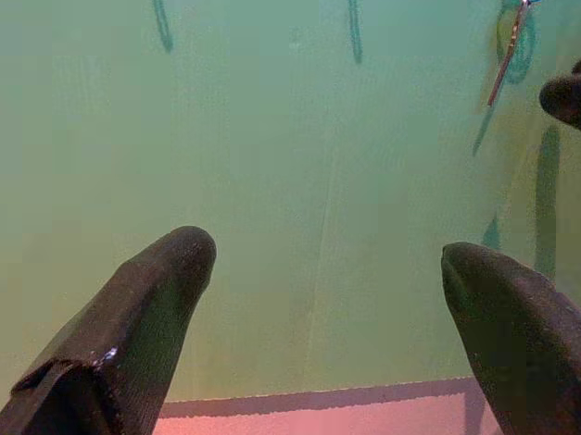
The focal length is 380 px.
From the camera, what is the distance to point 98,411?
0.195 feet

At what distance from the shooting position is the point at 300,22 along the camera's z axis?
0.209m

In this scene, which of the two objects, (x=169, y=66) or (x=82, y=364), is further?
(x=169, y=66)

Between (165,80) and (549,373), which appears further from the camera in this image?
(165,80)

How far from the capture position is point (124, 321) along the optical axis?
2.48 inches

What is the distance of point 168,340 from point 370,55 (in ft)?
0.677

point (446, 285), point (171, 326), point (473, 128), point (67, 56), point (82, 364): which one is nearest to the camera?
point (82, 364)

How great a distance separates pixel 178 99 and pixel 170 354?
0.541 feet

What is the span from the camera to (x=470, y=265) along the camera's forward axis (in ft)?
0.289

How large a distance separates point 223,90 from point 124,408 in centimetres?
18.3

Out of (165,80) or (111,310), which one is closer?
(111,310)

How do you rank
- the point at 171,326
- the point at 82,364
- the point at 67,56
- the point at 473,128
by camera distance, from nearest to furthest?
the point at 82,364
the point at 171,326
the point at 67,56
the point at 473,128

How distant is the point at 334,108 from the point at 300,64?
0.110 ft

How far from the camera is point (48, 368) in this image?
0.187 ft

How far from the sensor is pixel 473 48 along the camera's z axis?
23.6cm

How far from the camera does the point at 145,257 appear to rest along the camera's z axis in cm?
8.1

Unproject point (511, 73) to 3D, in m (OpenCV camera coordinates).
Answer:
(0.145, -0.095, 0.246)

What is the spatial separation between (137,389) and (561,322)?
7.3cm

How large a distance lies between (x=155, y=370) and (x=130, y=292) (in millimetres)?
16

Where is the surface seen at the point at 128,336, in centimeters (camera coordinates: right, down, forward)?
(-2.7, 2.0, 6.2)

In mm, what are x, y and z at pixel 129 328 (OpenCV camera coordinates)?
(-27, 18, 63)

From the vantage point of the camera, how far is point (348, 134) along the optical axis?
242mm

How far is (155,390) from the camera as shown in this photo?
7.1cm
